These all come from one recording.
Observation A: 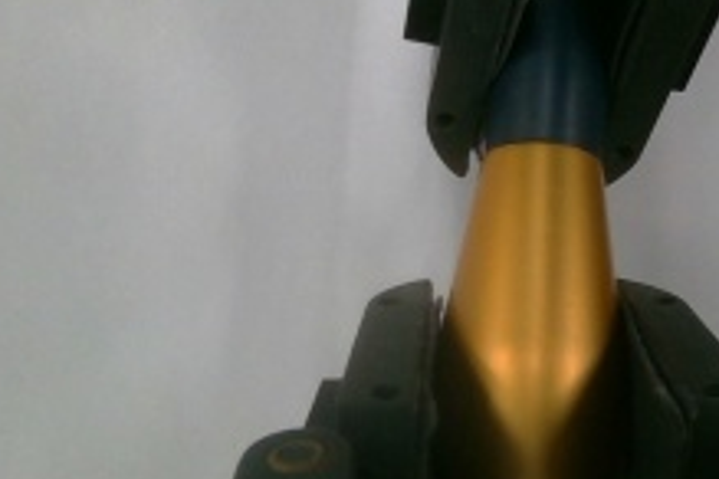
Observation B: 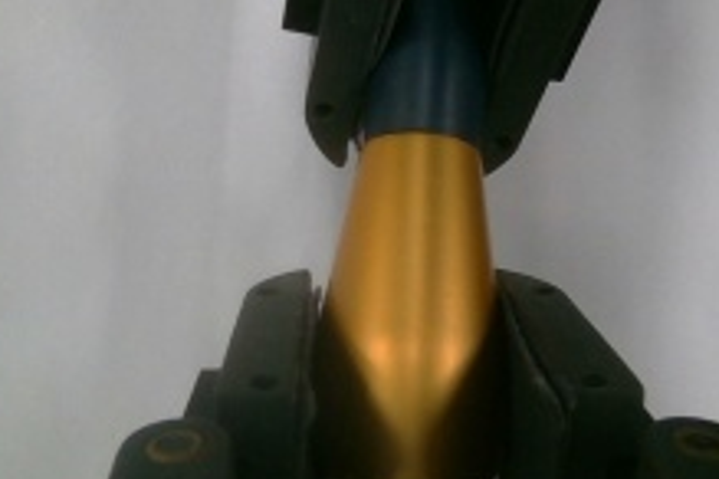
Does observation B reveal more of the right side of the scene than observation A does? Yes
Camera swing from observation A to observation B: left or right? Right
